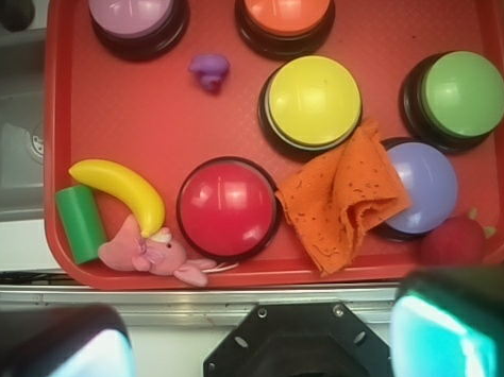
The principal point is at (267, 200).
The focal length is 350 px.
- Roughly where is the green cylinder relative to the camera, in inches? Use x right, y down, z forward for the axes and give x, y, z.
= (-5.8, 0.7, 10.8)
